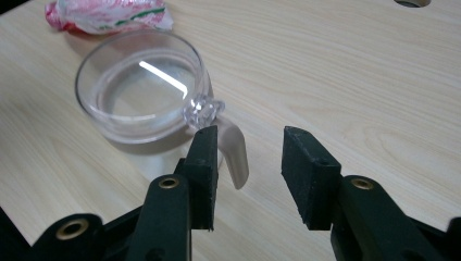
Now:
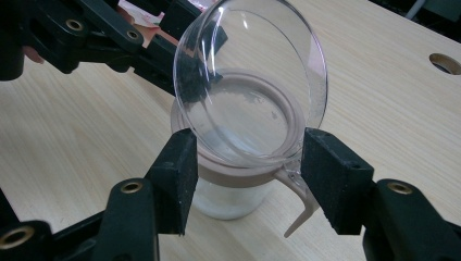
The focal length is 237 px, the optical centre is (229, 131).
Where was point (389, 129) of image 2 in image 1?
[349, 76]
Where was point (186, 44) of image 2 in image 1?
moved
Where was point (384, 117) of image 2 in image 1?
[343, 66]
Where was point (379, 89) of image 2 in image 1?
[338, 40]
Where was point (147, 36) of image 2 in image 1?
[107, 42]
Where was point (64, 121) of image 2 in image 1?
[41, 133]
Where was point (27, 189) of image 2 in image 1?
[16, 195]
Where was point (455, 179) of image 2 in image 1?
[418, 111]
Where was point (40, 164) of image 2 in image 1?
[25, 173]
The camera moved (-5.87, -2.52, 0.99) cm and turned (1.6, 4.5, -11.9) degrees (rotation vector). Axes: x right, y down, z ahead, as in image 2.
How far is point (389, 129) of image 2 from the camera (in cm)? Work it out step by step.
Same point in image 1: (349, 76)
Lens distortion: small
Without the rotation = (349, 76) rotated by (-1.6, -4.5, 11.9) degrees = (334, 108)
Shift in x = 334 - 389 = -55 px
Pixels from centre = 334 - 229 = 105 px
Depth = (focal length * move right - pixels from centre * move ahead) / shift = (237 * (-5.87) - 105 * 0.99) / (-55) = (-1391.19 - 103.95) / (-55) = -1495.14 / (-55) = 27.2 cm
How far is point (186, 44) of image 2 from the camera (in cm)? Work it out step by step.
Same point in image 1: it moved, so can't triangulate
Depth ≈ 12.5 cm
